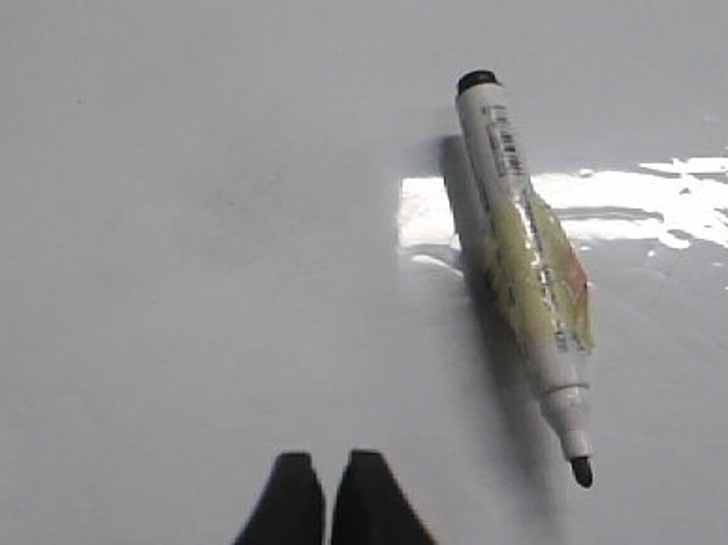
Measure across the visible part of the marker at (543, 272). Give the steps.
True span ≈ 2.6 cm
Endpoints: (493, 294), (576, 259)
Apparent span = √((576 - 493)² + (294 - 259)²) = 90 px
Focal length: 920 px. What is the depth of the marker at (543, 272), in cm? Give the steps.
Depth = focal length × true span / apparent span = 920 × 2.6 / 90 = 26.6 cm
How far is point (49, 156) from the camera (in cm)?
31.1
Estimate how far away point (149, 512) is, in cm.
26.2
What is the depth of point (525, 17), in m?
0.336
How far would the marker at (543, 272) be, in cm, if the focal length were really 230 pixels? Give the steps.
Depth = focal length × true span / apparent span = 230 × 2.6 / 90 = 6.6 cm
